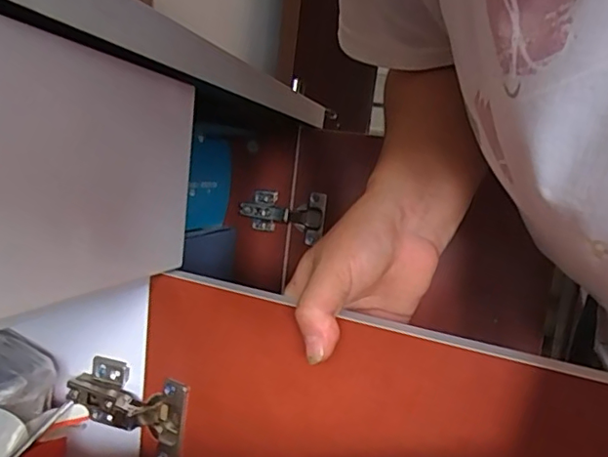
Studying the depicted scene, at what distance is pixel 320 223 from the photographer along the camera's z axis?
2.069 feet

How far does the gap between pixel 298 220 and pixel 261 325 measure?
325mm

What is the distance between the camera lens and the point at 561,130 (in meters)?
0.19

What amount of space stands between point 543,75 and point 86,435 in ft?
1.25

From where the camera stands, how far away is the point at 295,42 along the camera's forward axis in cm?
109.3

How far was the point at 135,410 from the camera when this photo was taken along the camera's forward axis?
0.36m

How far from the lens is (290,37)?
1091 millimetres

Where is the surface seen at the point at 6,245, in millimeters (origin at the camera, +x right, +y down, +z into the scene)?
(-123, 7, 230)

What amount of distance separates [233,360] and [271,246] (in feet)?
1.10

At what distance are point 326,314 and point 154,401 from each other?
159 mm

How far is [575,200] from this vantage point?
201 millimetres

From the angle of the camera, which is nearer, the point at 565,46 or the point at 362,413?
the point at 565,46

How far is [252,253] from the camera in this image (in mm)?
661

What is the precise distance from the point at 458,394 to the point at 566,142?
0.429 feet

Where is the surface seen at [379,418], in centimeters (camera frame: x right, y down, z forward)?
(3.9, 9.9, 28.4)

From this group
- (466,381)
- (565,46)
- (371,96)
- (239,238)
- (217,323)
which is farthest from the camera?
(371,96)

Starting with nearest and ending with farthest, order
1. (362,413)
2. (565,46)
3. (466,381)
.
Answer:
(565,46), (466,381), (362,413)

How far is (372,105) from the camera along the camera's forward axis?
2.04m

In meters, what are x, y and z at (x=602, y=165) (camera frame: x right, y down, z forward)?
(0.098, -0.021, 0.184)

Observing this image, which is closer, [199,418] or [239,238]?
[199,418]

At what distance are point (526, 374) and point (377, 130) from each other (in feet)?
6.22

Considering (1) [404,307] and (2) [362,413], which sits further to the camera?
(1) [404,307]

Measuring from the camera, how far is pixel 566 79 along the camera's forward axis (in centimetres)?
17.9
